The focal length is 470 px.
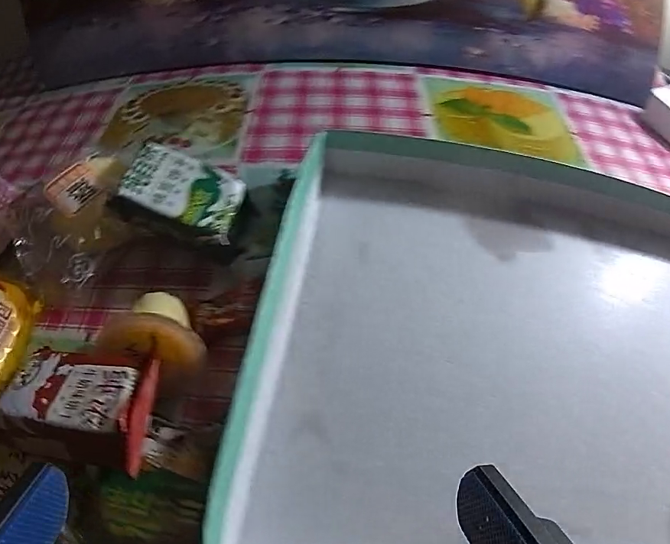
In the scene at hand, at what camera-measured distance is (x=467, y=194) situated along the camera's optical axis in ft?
0.891

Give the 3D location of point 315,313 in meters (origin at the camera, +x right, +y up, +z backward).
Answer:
(-0.009, -0.020, -0.224)

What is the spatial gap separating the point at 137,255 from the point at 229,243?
0.211 ft

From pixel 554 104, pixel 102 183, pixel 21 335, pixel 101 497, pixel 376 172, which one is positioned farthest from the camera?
pixel 554 104

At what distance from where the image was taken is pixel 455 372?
206mm

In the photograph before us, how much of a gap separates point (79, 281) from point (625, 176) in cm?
36.6

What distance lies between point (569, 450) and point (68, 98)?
0.465m

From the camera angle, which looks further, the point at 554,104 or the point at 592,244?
the point at 554,104

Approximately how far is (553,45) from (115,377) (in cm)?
40.9

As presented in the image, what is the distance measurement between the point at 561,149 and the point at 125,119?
1.092 feet

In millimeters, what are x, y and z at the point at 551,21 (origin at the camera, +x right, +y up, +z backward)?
(192, 215, -330)

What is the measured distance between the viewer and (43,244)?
8.46 inches

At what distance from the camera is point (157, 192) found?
22.4 cm

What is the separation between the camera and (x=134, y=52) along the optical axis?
36.8 cm

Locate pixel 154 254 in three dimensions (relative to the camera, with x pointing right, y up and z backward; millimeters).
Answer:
(-101, 11, -251)

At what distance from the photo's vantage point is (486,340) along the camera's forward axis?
0.215 m

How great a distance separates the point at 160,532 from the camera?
14.3cm

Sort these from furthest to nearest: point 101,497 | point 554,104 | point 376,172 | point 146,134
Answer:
point 554,104, point 146,134, point 376,172, point 101,497

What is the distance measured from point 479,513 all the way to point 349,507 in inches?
3.64

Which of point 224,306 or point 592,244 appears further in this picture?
point 592,244

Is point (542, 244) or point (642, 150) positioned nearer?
point (542, 244)

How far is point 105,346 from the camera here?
0.178 metres

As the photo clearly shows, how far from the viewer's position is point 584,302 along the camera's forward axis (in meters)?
0.229
